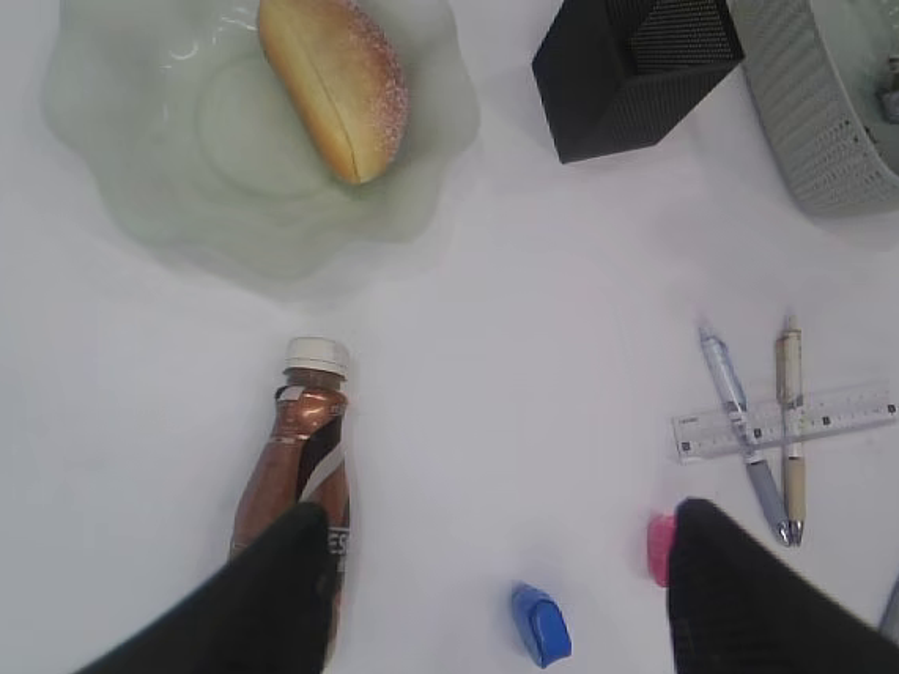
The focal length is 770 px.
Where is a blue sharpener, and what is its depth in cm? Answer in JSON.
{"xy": [540, 621], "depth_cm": 41.0}
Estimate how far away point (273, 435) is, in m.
0.40
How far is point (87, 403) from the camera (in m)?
0.41
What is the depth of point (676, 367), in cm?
49.2
